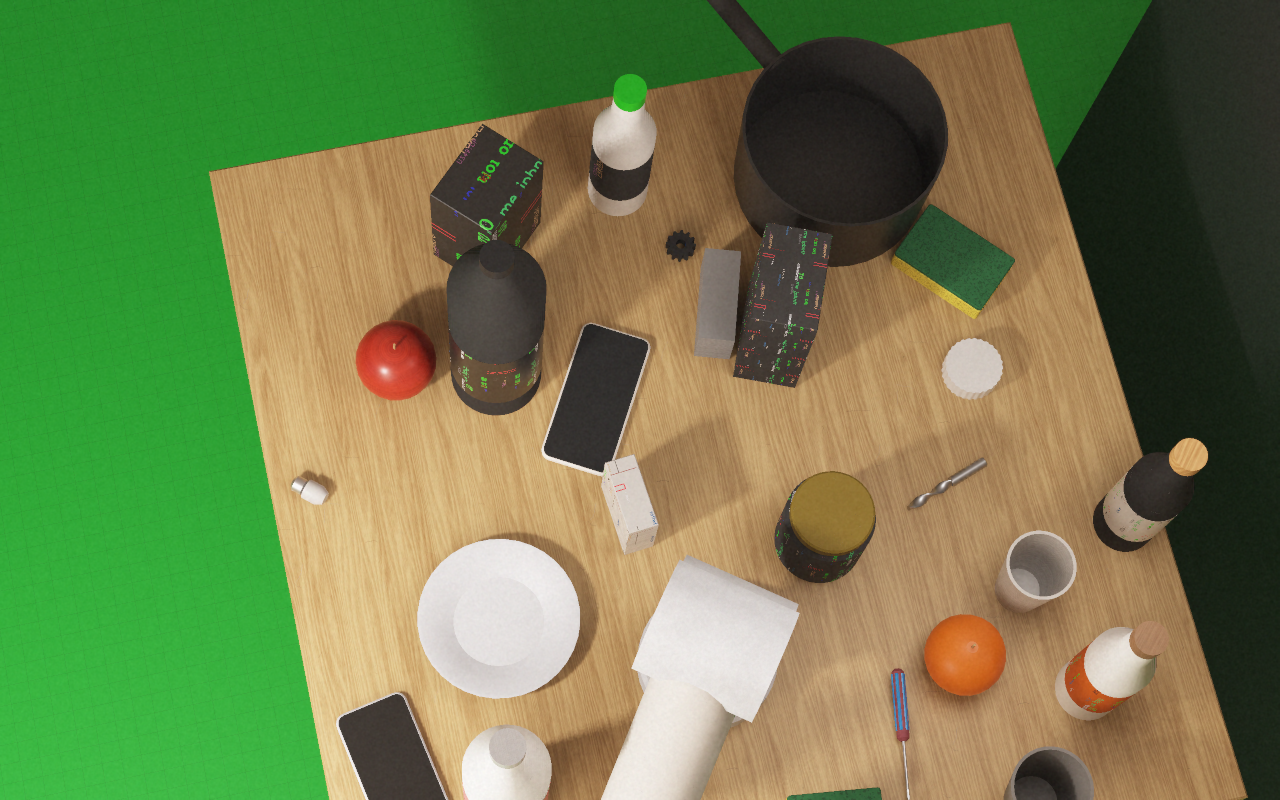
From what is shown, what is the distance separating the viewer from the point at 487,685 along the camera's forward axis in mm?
2165

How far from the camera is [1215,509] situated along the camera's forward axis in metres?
2.601

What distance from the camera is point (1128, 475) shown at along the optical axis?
7.036 feet

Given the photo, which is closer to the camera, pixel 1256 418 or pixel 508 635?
pixel 508 635

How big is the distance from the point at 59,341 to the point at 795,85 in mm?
1066

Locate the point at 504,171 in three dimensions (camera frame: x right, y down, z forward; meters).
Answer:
(-0.126, -0.213, 2.175)

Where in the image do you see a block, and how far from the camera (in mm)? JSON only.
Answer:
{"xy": [717, 303], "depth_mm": 2252}

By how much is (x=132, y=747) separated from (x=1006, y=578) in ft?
3.748

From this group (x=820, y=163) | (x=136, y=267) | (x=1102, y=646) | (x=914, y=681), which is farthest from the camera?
(x=136, y=267)

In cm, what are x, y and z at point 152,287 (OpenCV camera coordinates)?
(-61.3, -14.2, 293.6)

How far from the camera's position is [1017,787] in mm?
2177

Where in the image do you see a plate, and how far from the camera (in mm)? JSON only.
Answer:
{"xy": [498, 618], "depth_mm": 2196}

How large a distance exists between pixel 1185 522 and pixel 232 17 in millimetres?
1377

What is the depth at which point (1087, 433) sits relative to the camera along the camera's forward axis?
7.521 feet

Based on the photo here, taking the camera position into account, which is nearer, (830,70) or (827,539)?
(827,539)

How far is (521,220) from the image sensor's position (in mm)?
2240

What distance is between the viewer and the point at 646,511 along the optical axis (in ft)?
7.071

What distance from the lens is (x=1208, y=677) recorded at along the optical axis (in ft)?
7.297

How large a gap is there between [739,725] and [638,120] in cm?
57.1
